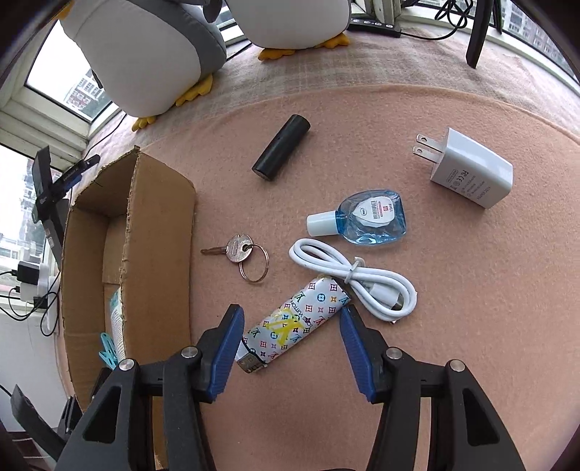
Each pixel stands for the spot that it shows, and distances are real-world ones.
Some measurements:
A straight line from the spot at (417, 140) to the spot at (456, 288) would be 8.6 cm long.
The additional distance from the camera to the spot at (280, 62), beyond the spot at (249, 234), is 2.8 cm.
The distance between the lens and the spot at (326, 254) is 12.0 cm.
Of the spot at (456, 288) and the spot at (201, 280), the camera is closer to the spot at (456, 288).
